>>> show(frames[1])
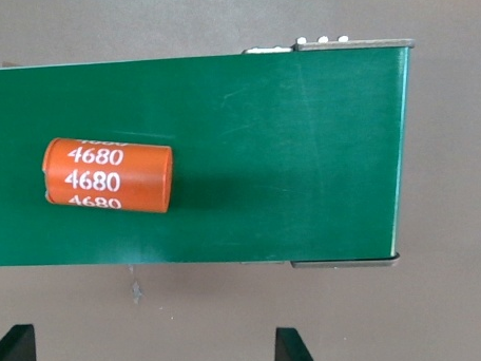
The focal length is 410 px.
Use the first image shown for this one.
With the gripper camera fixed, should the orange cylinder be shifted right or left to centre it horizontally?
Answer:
right
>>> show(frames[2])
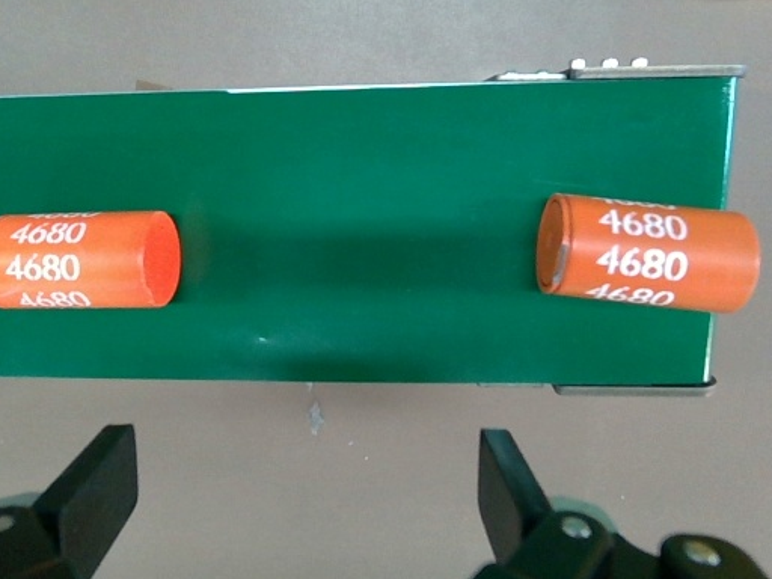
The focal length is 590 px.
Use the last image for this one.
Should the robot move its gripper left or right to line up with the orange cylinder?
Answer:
right
